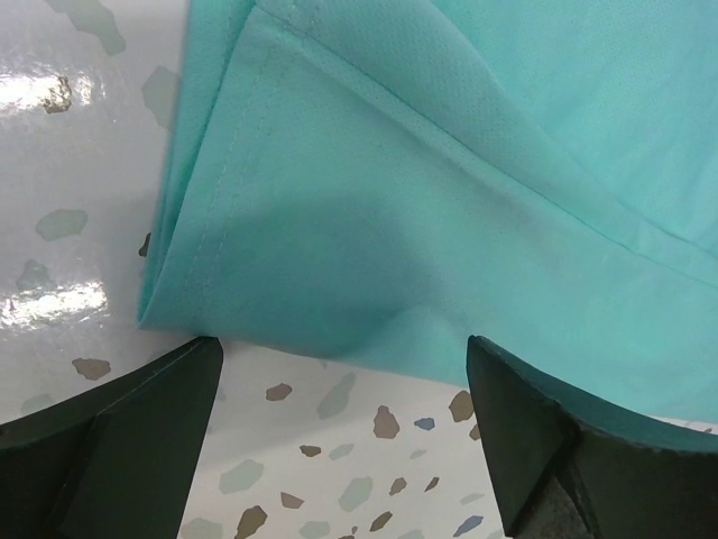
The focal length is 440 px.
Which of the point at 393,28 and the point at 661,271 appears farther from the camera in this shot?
the point at 661,271

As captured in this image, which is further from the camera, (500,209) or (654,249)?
(654,249)

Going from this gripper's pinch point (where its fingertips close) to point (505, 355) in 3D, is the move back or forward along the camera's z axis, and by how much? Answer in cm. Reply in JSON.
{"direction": "back", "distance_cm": 2.8}

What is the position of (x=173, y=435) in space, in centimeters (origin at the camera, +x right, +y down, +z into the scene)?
(-4.9, 4.1, 10.9)

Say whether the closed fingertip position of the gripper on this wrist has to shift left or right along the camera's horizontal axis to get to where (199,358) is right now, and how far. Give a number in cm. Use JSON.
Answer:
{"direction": "left", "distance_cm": 4.1}

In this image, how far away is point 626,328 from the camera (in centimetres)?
22.9

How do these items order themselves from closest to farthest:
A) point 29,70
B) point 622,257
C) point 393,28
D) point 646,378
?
point 29,70, point 393,28, point 622,257, point 646,378

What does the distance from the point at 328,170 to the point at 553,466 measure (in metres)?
0.107

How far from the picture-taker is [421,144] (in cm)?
15.3

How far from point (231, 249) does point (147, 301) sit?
0.107 ft

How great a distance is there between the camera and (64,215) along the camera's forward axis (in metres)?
0.127

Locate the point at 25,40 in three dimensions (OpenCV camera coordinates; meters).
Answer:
(-0.087, -0.059, 0.111)

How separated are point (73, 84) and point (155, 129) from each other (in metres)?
0.022

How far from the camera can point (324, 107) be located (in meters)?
0.138

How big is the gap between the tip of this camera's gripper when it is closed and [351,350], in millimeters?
28

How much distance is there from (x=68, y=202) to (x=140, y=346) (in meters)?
0.051

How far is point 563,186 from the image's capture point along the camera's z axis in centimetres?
18.2

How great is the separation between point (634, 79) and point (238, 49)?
15.8 centimetres

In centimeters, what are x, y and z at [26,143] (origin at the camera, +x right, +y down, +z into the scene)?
(-9.3, -3.5, 11.8)

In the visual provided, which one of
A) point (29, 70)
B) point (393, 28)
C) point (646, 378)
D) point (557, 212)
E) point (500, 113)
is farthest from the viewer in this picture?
point (646, 378)

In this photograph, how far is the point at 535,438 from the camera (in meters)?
0.090

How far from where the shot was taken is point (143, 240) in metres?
0.137

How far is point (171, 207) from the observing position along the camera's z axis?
0.442 ft

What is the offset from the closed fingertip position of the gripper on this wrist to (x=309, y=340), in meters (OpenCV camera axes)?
(-0.014, 0.001, 0.018)

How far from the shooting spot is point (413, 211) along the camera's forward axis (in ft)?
0.530

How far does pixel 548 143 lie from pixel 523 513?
0.133 m

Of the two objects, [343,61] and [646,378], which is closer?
[343,61]
